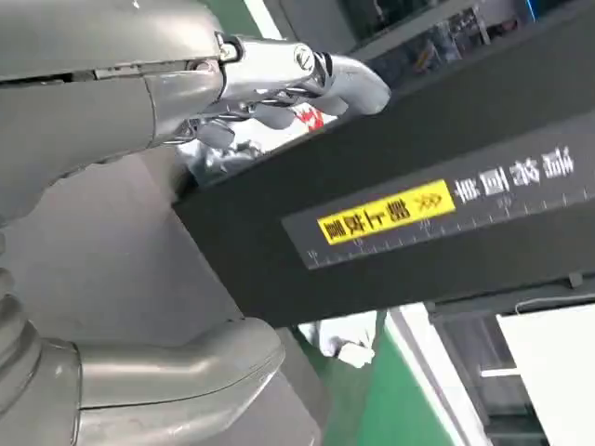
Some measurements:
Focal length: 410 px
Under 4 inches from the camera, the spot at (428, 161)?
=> Nope
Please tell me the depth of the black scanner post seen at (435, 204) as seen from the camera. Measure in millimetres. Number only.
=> 244
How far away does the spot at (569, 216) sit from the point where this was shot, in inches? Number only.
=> 8.7
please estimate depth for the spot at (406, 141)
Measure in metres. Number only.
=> 0.233
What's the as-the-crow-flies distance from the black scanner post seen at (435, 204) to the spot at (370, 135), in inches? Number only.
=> 2.2
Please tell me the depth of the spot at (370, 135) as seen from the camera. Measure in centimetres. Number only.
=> 24.0
